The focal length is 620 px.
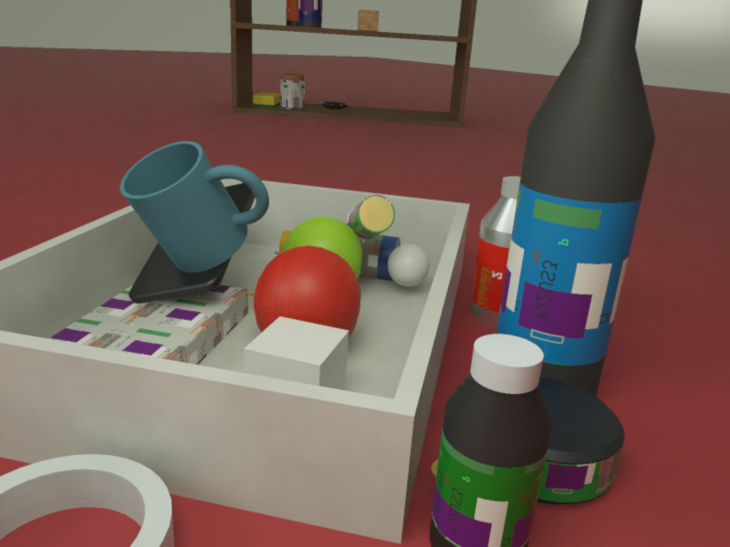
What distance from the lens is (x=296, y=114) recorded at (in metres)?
1.746

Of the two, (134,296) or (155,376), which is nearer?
(155,376)

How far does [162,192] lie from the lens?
428mm

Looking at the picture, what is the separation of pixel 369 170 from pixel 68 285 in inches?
28.30

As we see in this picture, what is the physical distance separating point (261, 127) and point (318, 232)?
108.0cm

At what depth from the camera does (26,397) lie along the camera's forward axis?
1.077ft

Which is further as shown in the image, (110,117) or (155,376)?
(110,117)

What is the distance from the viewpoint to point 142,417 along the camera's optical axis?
0.315m

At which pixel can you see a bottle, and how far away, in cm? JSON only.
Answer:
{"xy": [492, 448], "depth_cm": 26.3}

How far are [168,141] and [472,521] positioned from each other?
1.163m

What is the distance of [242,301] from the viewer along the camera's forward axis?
0.515m

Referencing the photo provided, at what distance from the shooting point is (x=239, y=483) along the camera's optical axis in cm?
31.6

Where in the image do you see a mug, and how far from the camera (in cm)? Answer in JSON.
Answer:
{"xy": [192, 204], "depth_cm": 44.2}

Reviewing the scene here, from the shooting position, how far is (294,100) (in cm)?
177.2

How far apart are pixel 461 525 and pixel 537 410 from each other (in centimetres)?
6.5

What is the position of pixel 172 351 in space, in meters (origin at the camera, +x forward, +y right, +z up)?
(0.417, -0.130, -0.053)

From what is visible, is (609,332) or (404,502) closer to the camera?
(404,502)

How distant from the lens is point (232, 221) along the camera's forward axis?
0.475 m

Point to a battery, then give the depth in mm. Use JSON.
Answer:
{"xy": [371, 217], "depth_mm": 526}

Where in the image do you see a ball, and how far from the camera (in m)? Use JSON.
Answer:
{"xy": [408, 265], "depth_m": 0.565}

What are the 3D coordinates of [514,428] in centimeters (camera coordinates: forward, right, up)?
(26.2, 6.3, -6.6)
